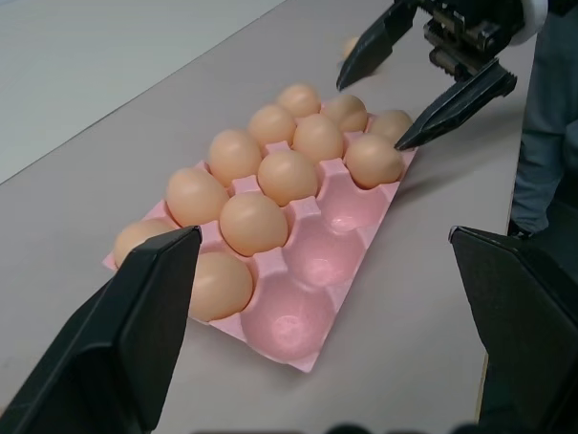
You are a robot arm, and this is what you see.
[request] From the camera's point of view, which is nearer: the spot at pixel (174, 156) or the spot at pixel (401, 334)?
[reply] Of the spot at pixel (174, 156) and the spot at pixel (401, 334), the lower depth value goes to the spot at pixel (401, 334).
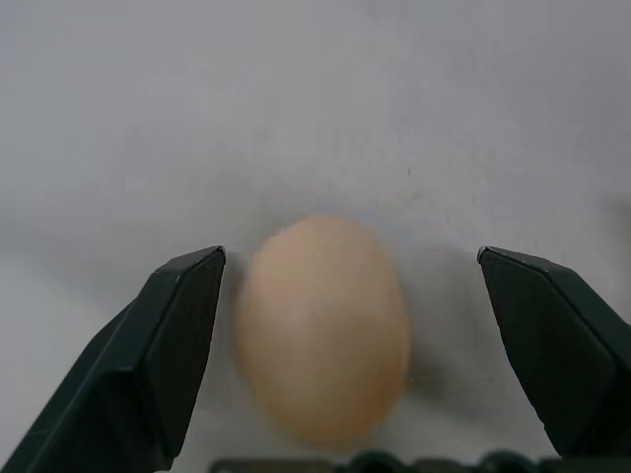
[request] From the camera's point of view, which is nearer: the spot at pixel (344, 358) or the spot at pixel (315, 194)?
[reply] Of the spot at pixel (344, 358) and the spot at pixel (315, 194), the lower depth value goes to the spot at pixel (344, 358).
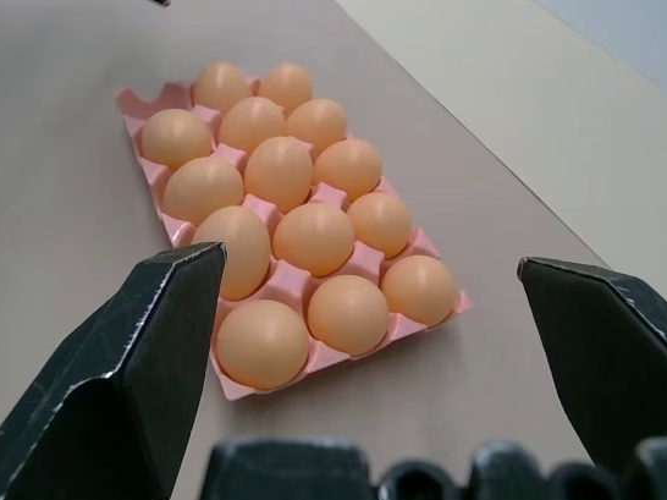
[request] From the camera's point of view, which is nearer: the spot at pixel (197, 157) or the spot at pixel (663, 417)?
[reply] Of the spot at pixel (197, 157) and the spot at pixel (663, 417), the lower depth value goes to the spot at pixel (663, 417).
